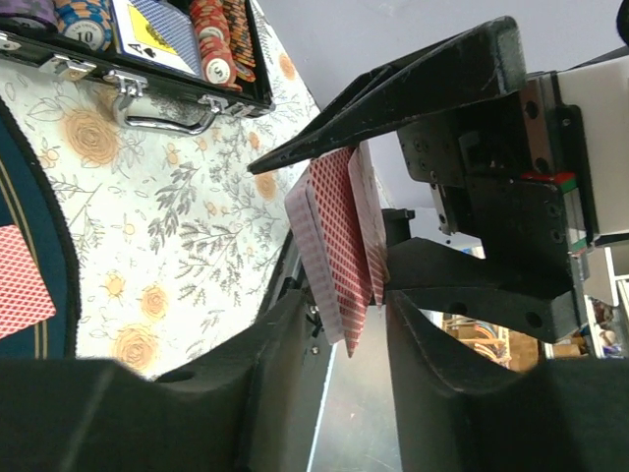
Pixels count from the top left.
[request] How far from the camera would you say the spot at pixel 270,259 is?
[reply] 51.6 cm
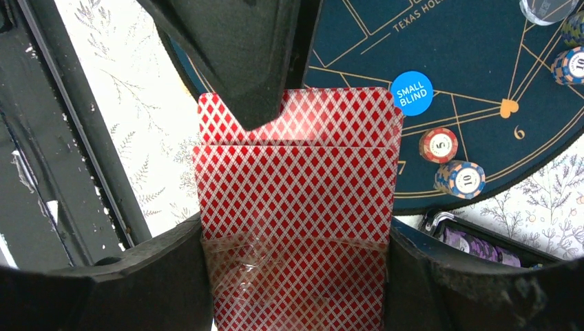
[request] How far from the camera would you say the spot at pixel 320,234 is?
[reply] 10.0 cm
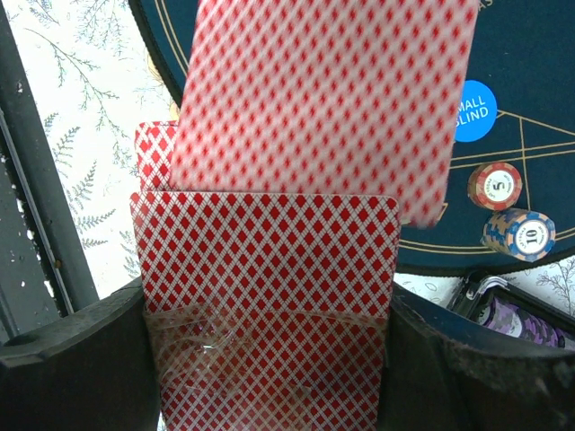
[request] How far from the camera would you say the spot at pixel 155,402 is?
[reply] 10.9 cm
